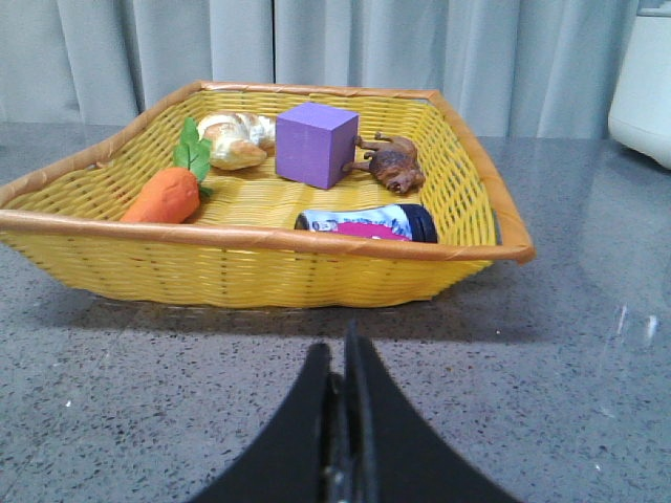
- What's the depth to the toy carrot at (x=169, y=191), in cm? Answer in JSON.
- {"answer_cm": 38.3}
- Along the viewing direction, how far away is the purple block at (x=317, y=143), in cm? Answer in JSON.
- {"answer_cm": 46.7}
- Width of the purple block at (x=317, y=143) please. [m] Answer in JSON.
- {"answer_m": 0.080}
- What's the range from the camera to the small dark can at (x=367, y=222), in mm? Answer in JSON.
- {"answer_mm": 298}
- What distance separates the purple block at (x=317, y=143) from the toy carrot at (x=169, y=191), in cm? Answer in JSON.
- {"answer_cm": 14.5}
